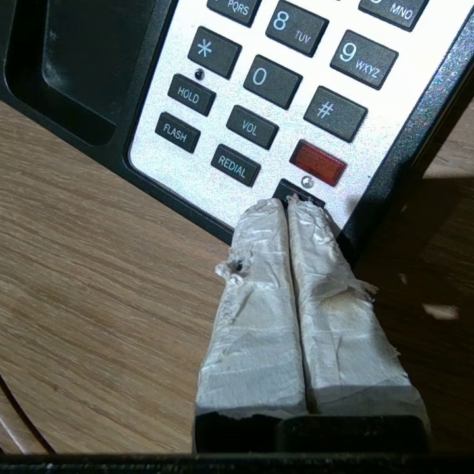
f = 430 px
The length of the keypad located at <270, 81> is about 1.5 cm.
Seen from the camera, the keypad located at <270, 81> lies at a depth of 11.6 cm.
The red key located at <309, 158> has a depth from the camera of 11.6 cm.
